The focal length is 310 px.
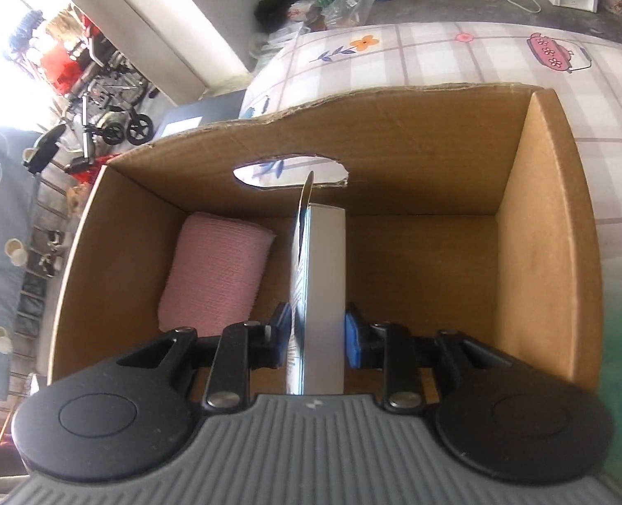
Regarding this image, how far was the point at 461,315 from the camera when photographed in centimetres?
17.8

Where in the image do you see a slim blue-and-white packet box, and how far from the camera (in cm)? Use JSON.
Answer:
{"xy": [322, 295], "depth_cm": 12.5}

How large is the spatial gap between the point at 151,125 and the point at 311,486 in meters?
1.698

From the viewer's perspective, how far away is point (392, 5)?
3.357ft

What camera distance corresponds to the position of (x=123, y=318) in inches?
7.97

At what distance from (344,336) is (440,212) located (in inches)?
5.08

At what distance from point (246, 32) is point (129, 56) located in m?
0.551

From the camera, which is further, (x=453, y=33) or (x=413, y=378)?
(x=453, y=33)

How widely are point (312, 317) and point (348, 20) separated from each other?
1358 mm

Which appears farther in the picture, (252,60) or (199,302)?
(252,60)

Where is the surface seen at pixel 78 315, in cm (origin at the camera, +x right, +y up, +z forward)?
(-16.1, -4.5, 16.6)

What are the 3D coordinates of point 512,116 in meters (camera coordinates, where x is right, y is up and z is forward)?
(0.094, 0.062, 0.111)

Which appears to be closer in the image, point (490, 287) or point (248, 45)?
point (490, 287)

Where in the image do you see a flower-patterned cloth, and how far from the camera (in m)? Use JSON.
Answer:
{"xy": [434, 48], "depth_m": 0.290}

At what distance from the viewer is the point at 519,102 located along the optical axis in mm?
103

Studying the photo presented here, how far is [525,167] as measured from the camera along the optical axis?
120mm

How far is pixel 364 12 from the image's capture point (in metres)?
1.002

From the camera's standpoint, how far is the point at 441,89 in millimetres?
113

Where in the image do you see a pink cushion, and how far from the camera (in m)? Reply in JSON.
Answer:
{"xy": [215, 275], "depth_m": 0.232}

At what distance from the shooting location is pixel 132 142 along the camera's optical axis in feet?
4.521

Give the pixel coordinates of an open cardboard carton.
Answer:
[549, 233]
